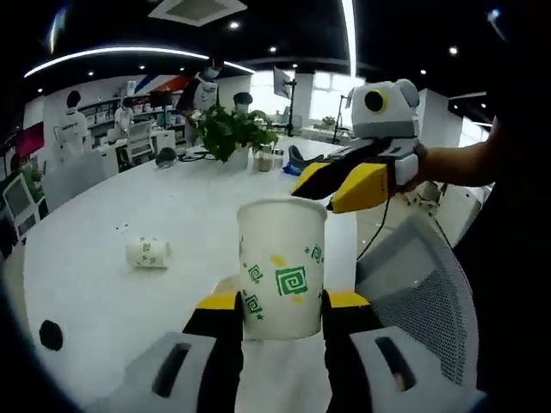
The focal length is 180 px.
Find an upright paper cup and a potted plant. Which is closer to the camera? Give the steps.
Upright paper cup: at (281, 267), depth ~ 9.1 cm
Potted plant: at (228, 129), depth ~ 67.2 cm
Comparison: 9.1 < 67.2
Answer: upright paper cup
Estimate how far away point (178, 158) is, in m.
0.943
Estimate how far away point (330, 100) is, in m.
4.698
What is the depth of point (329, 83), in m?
4.522
